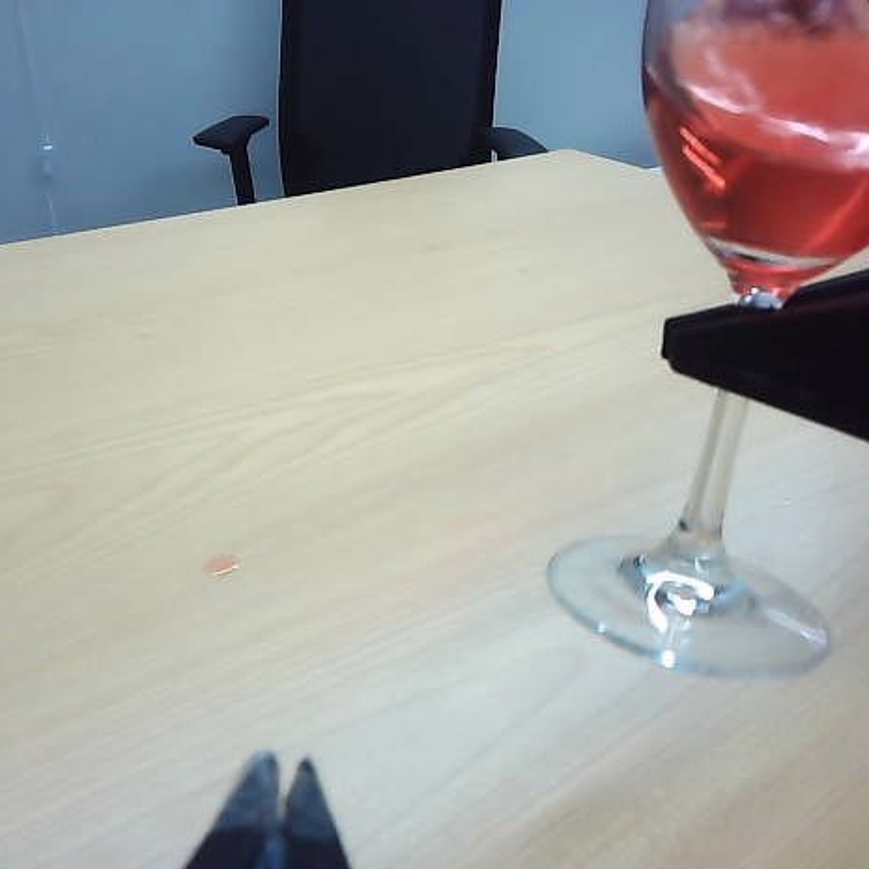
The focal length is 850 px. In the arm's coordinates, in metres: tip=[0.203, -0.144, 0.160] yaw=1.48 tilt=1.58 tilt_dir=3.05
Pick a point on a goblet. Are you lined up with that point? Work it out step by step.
Goblet: at (789, 165)
Going straight down, the gripper lands: below the image
Error right in the image: about 0.093 m
Error up in the image: about 0.110 m
Image right, in the arm's axes = (cos(yaw), sin(yaw)) = (cos(1.48), sin(1.48)) = (0.091, 0.996)
Image up, in the arm's axes = (-sin(yaw), cos(yaw)) = (-0.996, 0.091)
Move = error right * image right + error up * image up = 0.093 * (0.091, 0.996) + 0.110 * (-0.996, 0.091) = (-0.101, 0.103) m
Goal = tip + move = (0.203, -0.144) + (-0.101, 0.103) = (0.102, -0.041) m
Distance to move = sqrt((-0.101)^2 + 0.103^2) = 0.144 m
Lined up (within 0.02 m)? 0.144 >= 0.02, so no
